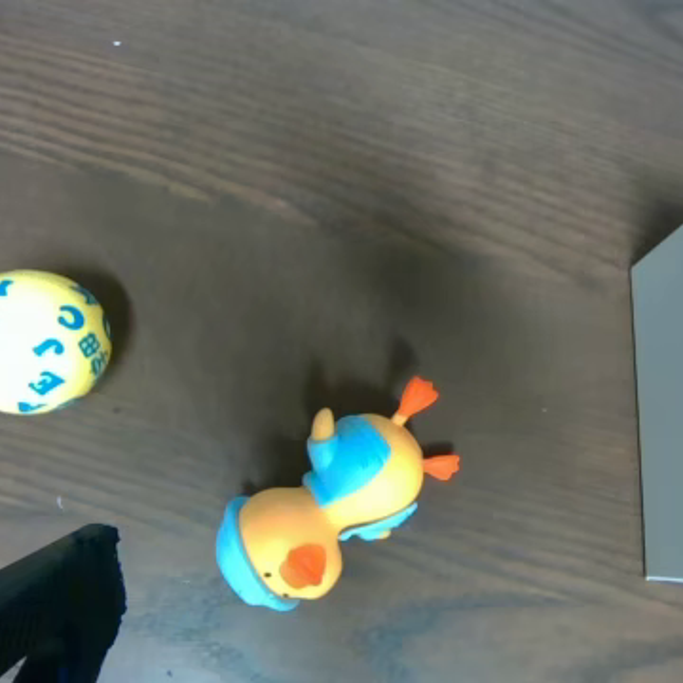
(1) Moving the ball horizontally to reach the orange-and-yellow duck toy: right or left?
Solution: right
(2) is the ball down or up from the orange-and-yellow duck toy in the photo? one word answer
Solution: up
